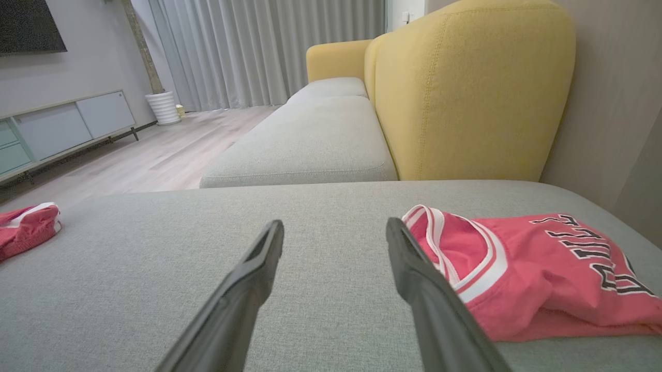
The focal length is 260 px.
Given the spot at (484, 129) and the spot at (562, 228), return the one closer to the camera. spot at (562, 228)
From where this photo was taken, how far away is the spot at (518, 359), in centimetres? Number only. 20.3
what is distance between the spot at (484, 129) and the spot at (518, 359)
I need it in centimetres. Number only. 46.3
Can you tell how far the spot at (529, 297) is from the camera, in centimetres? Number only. 19.3
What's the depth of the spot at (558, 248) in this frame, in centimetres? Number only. 24.4
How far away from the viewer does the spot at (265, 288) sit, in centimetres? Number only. 8.5
